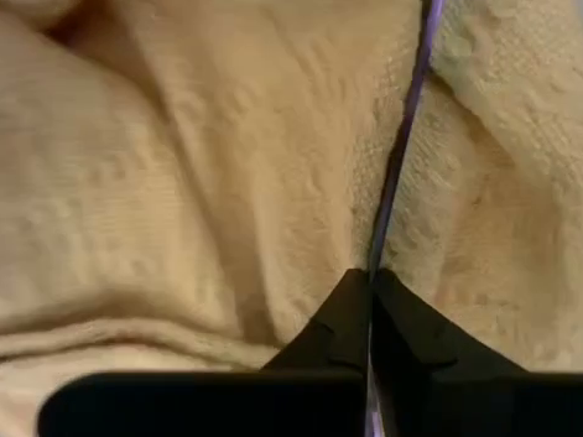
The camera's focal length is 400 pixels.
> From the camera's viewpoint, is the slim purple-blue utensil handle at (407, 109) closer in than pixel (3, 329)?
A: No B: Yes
B
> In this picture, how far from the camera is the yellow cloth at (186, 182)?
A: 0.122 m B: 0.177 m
A
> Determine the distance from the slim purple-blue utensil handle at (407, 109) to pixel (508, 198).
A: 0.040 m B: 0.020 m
A
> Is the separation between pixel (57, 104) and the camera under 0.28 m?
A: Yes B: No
A
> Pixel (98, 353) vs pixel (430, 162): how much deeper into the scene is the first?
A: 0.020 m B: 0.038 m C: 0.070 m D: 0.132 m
B
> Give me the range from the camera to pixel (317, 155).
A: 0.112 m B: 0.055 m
A
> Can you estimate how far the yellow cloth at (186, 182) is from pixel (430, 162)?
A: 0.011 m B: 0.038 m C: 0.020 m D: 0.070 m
D
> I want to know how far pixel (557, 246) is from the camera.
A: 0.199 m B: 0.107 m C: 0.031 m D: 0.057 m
B
